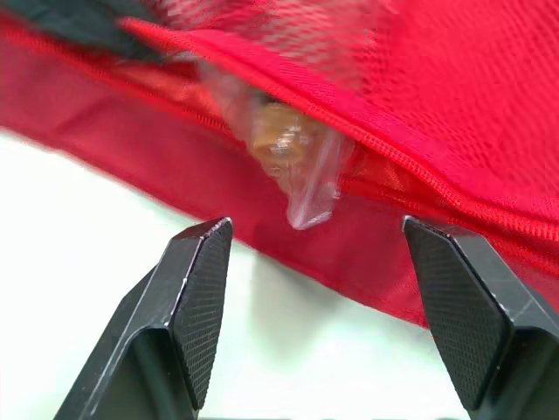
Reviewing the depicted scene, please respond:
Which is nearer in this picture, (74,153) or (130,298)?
(130,298)

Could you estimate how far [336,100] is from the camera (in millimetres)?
96

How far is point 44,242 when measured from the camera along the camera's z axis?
0.124 meters

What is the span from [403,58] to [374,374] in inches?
4.35

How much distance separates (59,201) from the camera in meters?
0.129

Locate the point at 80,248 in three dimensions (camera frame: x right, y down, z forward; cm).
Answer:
(-7.3, 1.4, 12.3)

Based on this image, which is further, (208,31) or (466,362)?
(208,31)

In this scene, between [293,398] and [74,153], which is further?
[74,153]

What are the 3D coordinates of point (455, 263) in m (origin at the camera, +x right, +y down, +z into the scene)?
(0.037, 0.011, 0.072)

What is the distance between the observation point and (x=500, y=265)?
0.067 m

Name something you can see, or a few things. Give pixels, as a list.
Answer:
- small clear packet [288,149]

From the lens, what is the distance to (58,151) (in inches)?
5.41

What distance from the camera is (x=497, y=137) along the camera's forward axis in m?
0.117

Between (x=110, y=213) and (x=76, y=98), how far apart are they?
52 mm

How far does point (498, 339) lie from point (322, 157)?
6.5cm

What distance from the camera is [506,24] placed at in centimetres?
12.2

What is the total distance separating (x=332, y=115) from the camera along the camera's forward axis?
0.304 feet

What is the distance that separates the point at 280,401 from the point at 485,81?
0.129m
